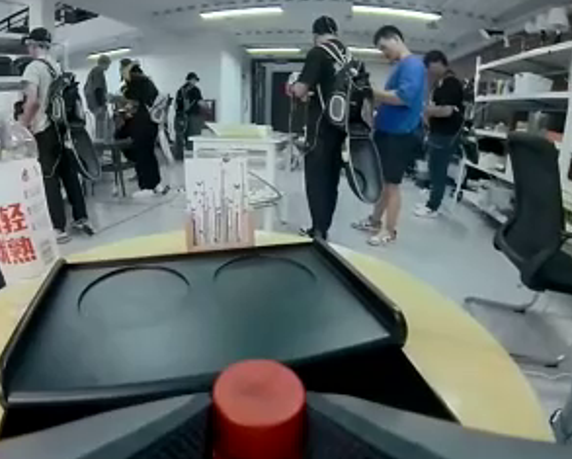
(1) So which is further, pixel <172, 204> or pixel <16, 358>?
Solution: pixel <172, 204>
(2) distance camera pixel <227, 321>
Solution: 18.3 cm
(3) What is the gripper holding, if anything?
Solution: It doesn't appear to hold anything.
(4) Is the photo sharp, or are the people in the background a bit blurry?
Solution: The people in the background look a bit soft and blurry.
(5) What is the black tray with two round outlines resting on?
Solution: A yellowish round-edged table
